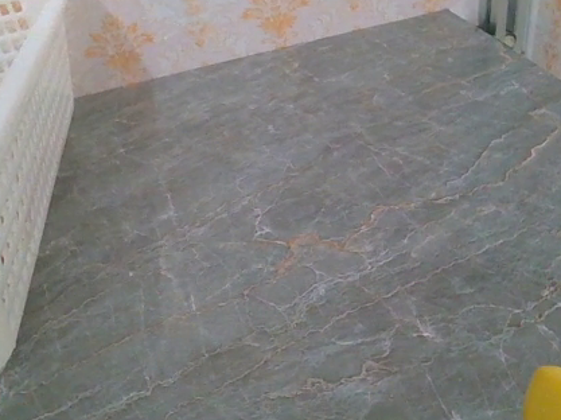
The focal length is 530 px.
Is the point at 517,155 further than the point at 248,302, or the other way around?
the point at 517,155

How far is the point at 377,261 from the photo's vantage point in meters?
0.255

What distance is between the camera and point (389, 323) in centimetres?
22.6

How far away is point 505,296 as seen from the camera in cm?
22.8

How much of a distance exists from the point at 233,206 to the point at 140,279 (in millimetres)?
68

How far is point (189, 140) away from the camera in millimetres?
373

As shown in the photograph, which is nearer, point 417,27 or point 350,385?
point 350,385

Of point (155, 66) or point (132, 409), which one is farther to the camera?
point (155, 66)

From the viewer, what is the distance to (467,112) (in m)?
0.345

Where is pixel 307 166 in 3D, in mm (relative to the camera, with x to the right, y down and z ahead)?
(16, -27, 326)

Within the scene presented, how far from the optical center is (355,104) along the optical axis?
376mm

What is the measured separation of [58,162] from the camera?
35.5cm

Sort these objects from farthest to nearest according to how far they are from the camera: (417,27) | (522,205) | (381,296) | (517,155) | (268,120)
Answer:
(417,27) > (268,120) > (517,155) > (522,205) > (381,296)

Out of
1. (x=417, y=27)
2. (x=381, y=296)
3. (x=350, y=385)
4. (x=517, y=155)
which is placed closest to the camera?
(x=350, y=385)

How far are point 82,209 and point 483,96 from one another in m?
0.275

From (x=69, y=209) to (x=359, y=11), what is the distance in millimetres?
313

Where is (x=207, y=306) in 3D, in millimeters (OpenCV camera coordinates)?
(-34, 45, 249)

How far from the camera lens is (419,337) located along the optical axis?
0.219m

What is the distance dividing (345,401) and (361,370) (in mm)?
15

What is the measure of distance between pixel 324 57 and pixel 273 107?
8.9cm

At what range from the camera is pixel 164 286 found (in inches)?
10.37

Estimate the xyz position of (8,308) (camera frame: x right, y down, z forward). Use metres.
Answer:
(-0.119, 0.043, 0.226)

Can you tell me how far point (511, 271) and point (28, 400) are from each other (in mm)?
218
